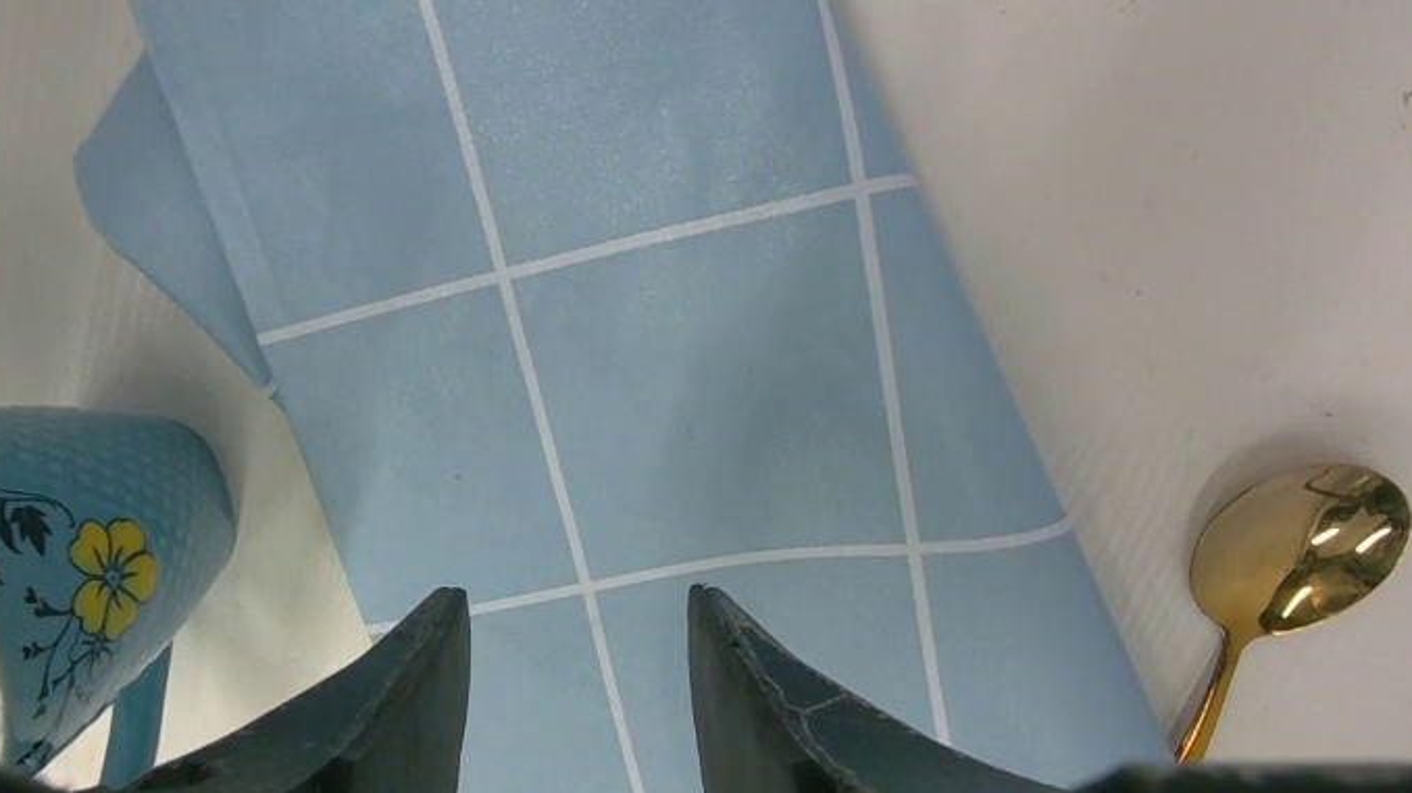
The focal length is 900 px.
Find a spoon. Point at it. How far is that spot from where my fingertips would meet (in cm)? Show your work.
Where the fingertips would meet: pixel (575, 604), depth ≈ 15.0 cm
Spoon: pixel (1304, 540), depth ≈ 19.6 cm
Ahead = object depth - fingertip depth = 19.6 - 15.0 = 4.6 cm
Right of the fingertips ≈ 16.0 cm
Down from the fingertips ≈ -0.9 cm
Total distance = √(ahead² + right² + down²) = √(4.6² + 16.0² + (-0.9)²) = 16.7 cm
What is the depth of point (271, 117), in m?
0.222
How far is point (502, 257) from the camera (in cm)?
22.1
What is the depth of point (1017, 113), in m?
0.197
